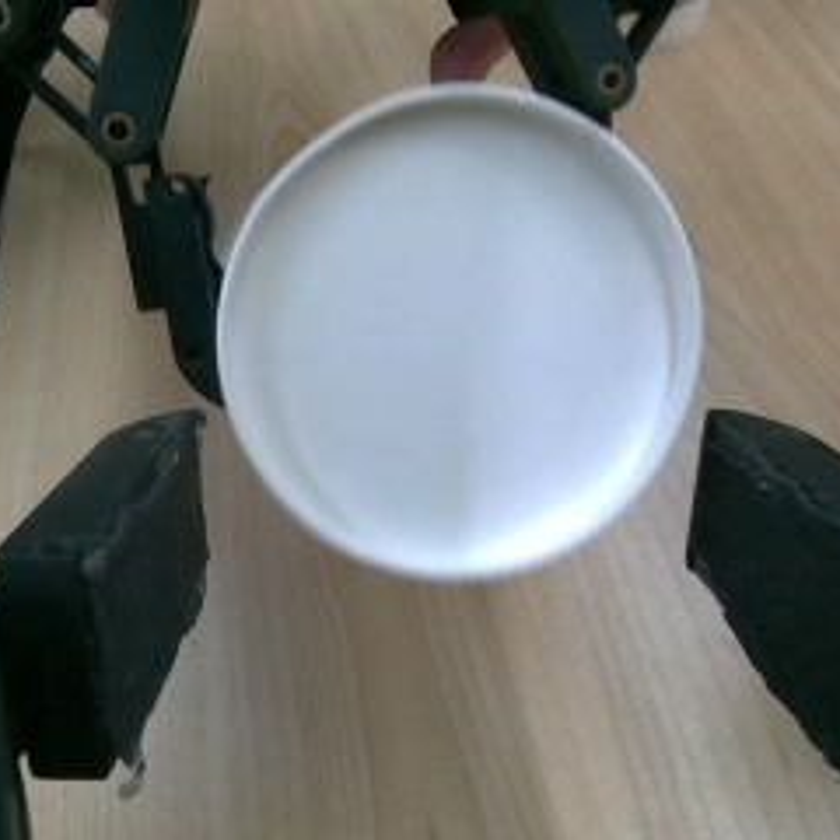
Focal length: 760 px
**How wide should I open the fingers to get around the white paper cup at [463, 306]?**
It measures about 77 millimeters.

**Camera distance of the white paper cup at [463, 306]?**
Its depth is about 122 millimeters.

